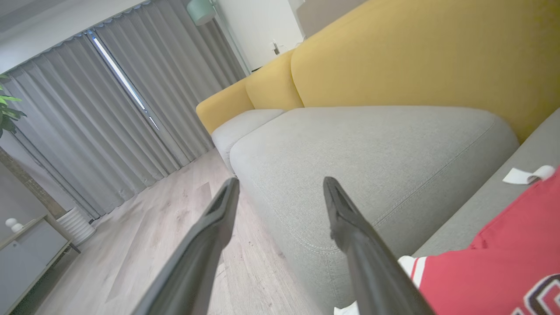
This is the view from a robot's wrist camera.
Q: Farther one, the spot at (179, 261) or the floor at (153, 228)?
A: the floor at (153, 228)
Q: How distant is the spot at (78, 87) from the floor at (153, 228)? [metres]
A: ~2.27 metres
Q: i need the depth for the spot at (111, 181)
[metres]
A: ~2.91 metres
